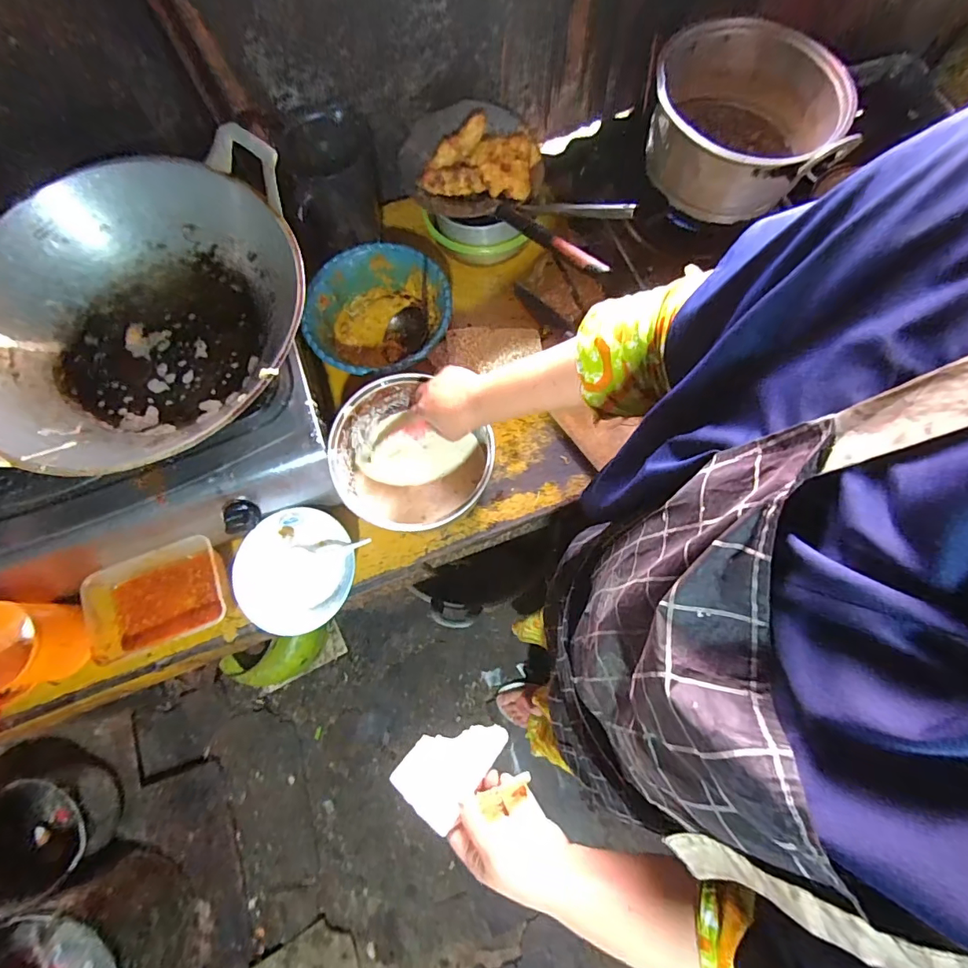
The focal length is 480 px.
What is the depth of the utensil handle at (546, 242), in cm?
62.0
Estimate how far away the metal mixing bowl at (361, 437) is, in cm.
64.1
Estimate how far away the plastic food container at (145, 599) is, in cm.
63.3
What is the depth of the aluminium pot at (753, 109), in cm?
62.5
